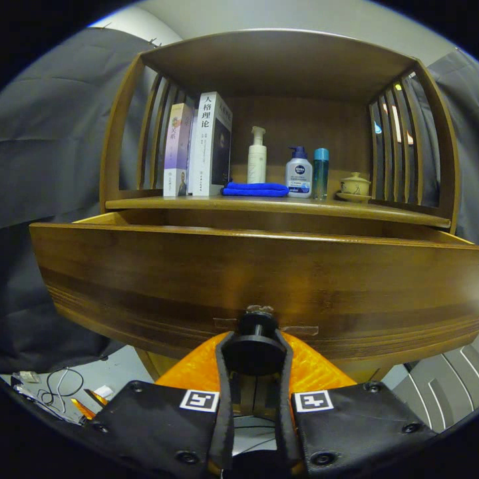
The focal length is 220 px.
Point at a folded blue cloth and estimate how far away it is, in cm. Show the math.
Pixel: (255, 189)
Edge pixels: (222, 189), (289, 190)
Span in pixels = √((289 − 222)² + (190 − 189)²) = 67 px
Actual span ≈ 13.4 cm
Depth = focal length × actual span / span in pixels = 220 × 13.4 / 67 = 44.0 cm
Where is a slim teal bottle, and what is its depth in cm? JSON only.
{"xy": [320, 173], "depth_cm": 46.0}
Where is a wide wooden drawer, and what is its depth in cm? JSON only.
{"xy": [148, 273], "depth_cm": 14.8}
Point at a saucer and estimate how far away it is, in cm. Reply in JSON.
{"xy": [354, 197], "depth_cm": 46.2}
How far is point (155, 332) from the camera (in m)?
0.164
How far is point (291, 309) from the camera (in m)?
0.147
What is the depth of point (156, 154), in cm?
38.2
